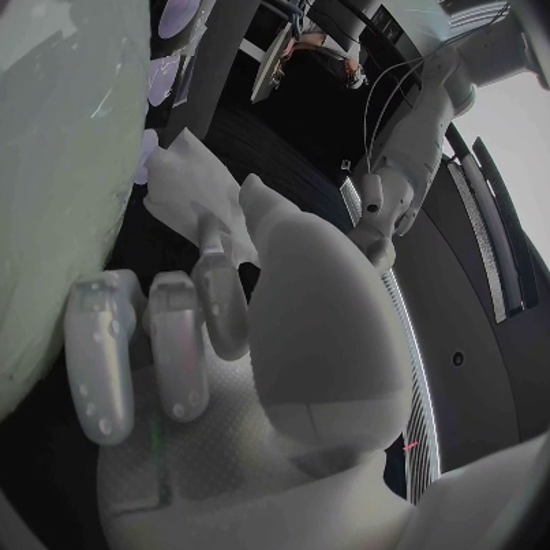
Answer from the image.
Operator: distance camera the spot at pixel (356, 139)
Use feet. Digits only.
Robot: 6.8
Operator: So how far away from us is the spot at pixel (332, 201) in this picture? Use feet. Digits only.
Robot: 6.3
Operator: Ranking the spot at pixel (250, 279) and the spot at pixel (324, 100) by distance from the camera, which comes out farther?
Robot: spot at pixel (324, 100)
